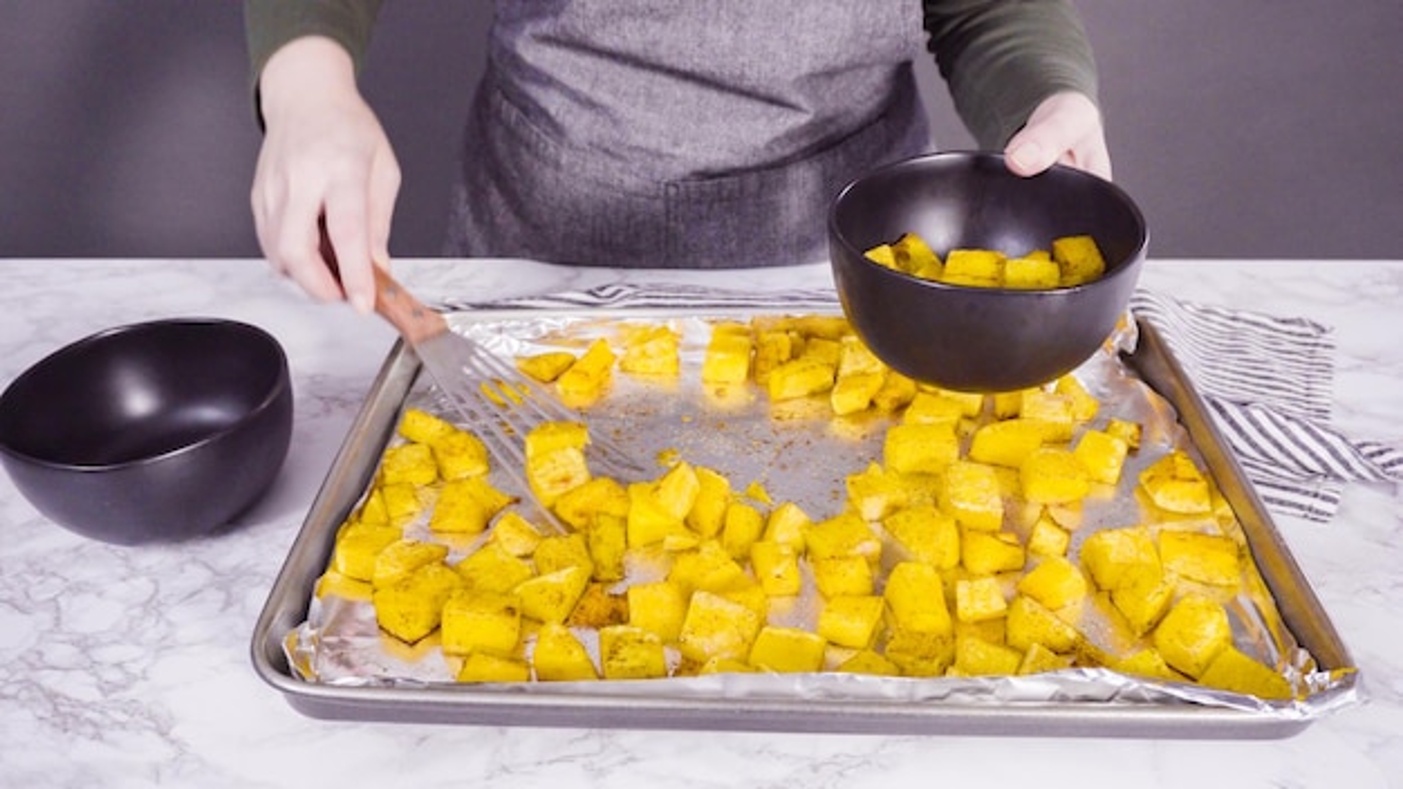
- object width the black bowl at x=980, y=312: 5.3 inches
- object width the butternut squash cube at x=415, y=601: 1.1 inches
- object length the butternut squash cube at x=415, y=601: 1.5 inches
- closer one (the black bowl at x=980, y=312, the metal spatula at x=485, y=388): The black bowl
